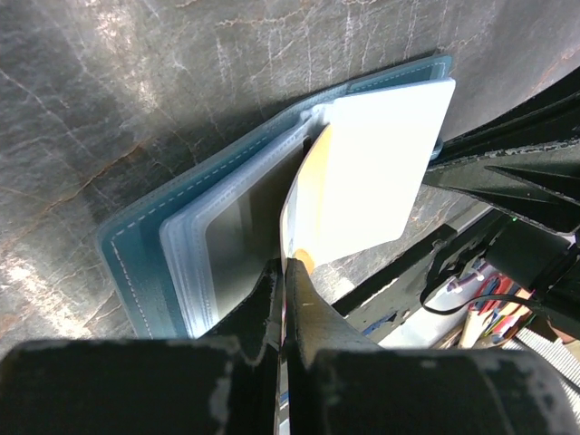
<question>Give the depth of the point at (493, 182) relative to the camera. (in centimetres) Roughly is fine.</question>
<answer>20</answer>
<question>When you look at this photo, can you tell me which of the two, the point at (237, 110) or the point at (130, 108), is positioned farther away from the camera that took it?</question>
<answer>point at (237, 110)</answer>
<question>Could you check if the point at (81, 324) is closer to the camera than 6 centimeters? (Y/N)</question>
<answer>N</answer>
